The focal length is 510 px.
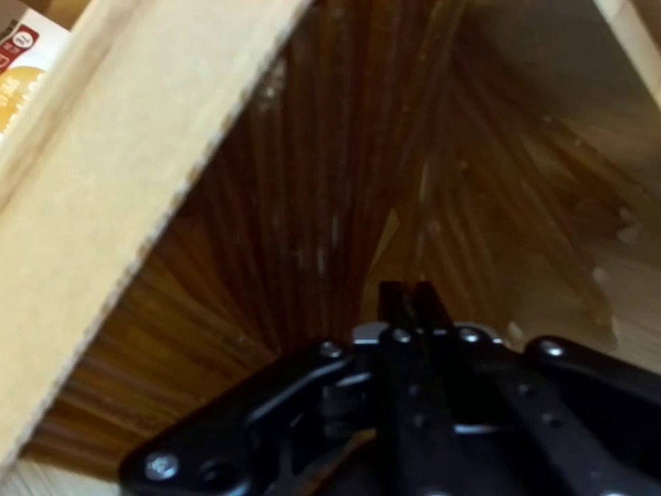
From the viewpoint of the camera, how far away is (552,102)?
146 mm

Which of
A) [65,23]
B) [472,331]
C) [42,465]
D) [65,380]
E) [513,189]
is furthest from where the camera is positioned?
[65,23]

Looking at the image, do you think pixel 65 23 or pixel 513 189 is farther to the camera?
pixel 65 23

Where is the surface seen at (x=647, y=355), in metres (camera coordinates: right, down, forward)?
(0.105, 0.036, 0.170)

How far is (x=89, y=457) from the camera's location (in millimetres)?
111

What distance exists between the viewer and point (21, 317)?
0.084 metres

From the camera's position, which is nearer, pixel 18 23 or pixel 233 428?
pixel 233 428

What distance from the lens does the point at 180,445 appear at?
0.089 metres

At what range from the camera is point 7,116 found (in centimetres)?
18.1

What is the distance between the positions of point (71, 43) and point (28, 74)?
0.106 meters

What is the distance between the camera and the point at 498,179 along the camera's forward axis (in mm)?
153

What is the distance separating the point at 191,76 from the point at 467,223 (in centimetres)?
10.3

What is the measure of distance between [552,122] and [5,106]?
0.186 m

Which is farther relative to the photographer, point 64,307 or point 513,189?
point 513,189

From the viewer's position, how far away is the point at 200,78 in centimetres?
8.4

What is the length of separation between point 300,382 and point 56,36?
167 millimetres

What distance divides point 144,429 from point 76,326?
50 millimetres

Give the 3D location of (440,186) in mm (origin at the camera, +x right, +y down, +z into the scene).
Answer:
(32, -18, 151)

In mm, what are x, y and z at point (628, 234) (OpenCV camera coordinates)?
(103, -5, 178)

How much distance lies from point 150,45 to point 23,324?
0.178 ft

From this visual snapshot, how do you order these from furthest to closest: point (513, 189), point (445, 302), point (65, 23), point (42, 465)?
point (65, 23) > point (445, 302) > point (513, 189) > point (42, 465)

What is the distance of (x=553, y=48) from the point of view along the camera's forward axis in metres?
0.127

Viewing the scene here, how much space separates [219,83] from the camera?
0.082 m
